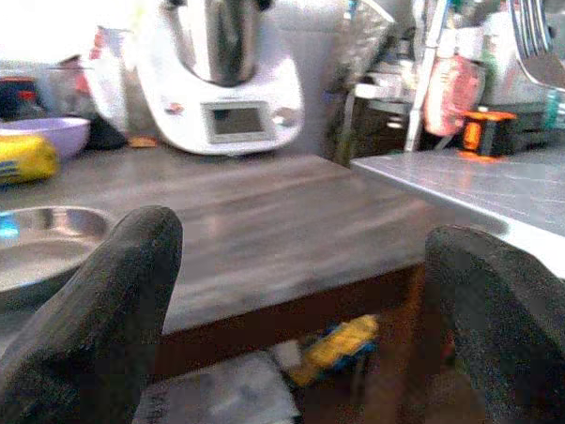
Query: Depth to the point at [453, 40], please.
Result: 87.2cm
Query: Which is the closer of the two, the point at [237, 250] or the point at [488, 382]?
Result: the point at [488, 382]
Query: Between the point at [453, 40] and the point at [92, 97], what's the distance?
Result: 80.3cm
